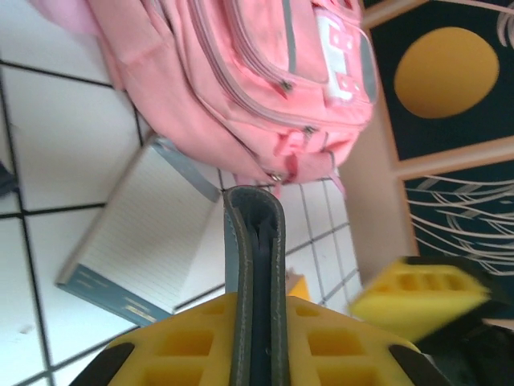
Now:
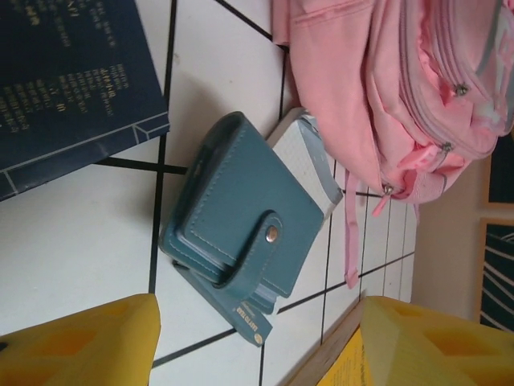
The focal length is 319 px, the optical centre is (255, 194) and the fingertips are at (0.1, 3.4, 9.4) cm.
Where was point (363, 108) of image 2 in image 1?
[210, 120]
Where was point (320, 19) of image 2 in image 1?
[136, 65]
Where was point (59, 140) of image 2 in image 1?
out of view
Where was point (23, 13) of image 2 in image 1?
out of view
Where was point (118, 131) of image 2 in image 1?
out of view
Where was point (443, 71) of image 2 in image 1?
[262, 76]
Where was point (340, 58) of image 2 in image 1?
[167, 89]
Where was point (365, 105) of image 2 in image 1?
[212, 118]
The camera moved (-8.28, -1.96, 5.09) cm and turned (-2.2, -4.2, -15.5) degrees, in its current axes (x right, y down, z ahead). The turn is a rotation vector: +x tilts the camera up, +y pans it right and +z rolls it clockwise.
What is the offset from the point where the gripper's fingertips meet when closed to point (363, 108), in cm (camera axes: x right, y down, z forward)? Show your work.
Match in image 1: (210, 120)
Lens distortion: small
Without the rotation = (210, 120) rotated by (2.2, 4.2, 15.5) degrees = (256, 101)
Parallax in x = 256 − 363 = -107 px
Pixels from centre = 256 − 255 = 1 px
Depth = (focal length × move right − pixels from centre × move ahead) ÷ parallax = (319 × (-8.28) − 1 × 5.09) ÷ (-107) = (-2641.32 − 5.09) ÷ (-107) = -2646.41 ÷ (-107) = 24.7 cm
Right of the camera ≈ 8.5 cm
Down from the camera ≈ -6.8 cm
Offset = (right, down, depth) − fingertips = (8.5, -6.8, 24.7) − (0.1, 3.4, 9.4) = (8.4, -10.2, 15.3) cm
Between the fingers? no
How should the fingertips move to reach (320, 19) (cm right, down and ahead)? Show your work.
Match in image 1: (136, 65)
Lens distortion: small
Without the rotation = (136, 65) rotated by (2.2, 4.2, 15.5) degrees = (200, 29)
Parallax in x = 200 − 320 = -120 px
Pixels from centre = 200 − 255 = -55 px
Depth = (focal length × move right − pixels from centre × move ahead) ÷ parallax = (319 × (-8.28) − (-55) × 5.09) ÷ (-120) = (-2641.32 − (-279.95)) ÷ (-120) = -2361.37 ÷ (-120) = 19.7 cm
Right of the camera = (x − centre x) × depth ÷ focal length = (320 − 255) × 19.7 ÷ 319 = 4.0 cm
Down from the camera = (y − centre y) × depth ÷ focal length = (19 − 194) × 19.7 ÷ 319 = -10.8 cm
Offset = (right, down, depth) − fingertips = (4.0, -10.8, 19.7) − (0.1, 3.4, 9.4) = (3.9, -14.2, 10.3) cm
Between the fingers? no
